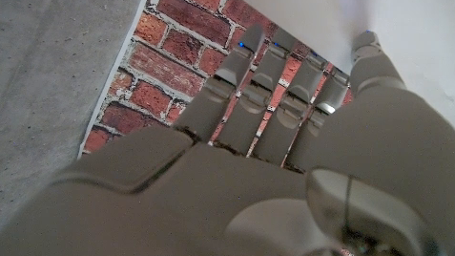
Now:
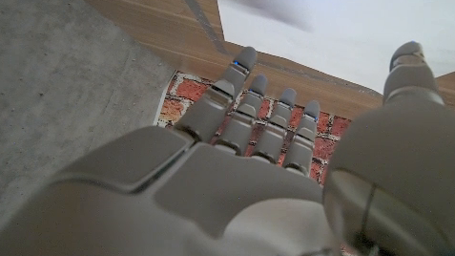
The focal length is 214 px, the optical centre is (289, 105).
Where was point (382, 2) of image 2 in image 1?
out of view
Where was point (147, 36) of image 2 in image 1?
out of view
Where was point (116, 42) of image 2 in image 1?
out of view
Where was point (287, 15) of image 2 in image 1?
out of view
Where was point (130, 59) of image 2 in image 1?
out of view
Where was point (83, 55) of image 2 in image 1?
out of view
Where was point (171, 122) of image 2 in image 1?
out of view
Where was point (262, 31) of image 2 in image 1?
out of view
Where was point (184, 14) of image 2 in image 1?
out of view
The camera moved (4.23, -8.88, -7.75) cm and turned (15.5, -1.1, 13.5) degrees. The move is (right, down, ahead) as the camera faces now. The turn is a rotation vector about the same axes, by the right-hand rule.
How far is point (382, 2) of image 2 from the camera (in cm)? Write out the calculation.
In image 1: out of view, so can't triangulate
Depth by eye ≈ 18.0 cm
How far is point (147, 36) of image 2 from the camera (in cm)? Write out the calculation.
In image 1: out of view, so can't triangulate
Depth by eye ≈ 42.3 cm
